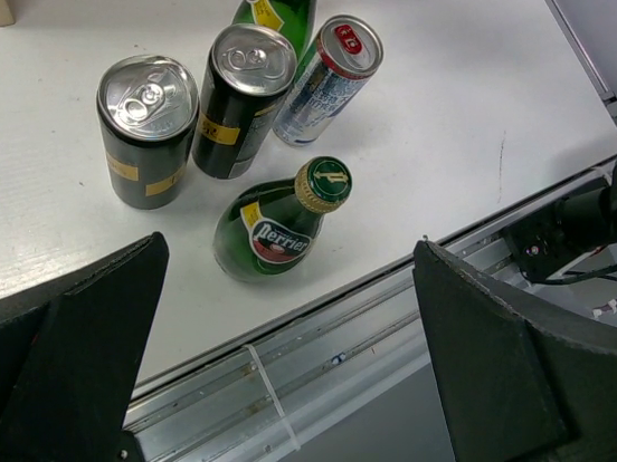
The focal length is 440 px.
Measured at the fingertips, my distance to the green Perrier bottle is eleven centimetres.
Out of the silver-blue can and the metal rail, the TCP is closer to the silver-blue can.
